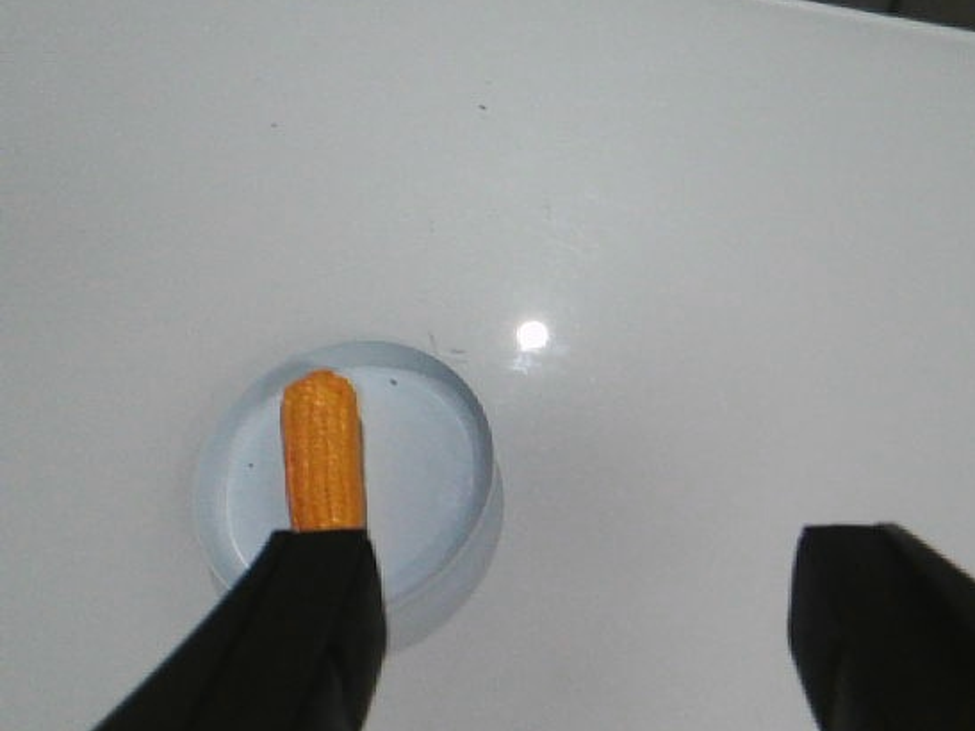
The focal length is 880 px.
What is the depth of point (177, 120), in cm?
69.1
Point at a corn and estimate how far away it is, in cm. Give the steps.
Location: (318, 405)
Edge pixels: (283, 454), (361, 447)
Size in the image = sqrt((361 - 283)^2 + (454 - 447)^2) = 78 px
True size: about 4.5 cm
Distance from the camera = focal length * true size / size in the image = 880 * 4.5 / 78 = 50.8 cm
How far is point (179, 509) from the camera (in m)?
0.55
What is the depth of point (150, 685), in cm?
8.3
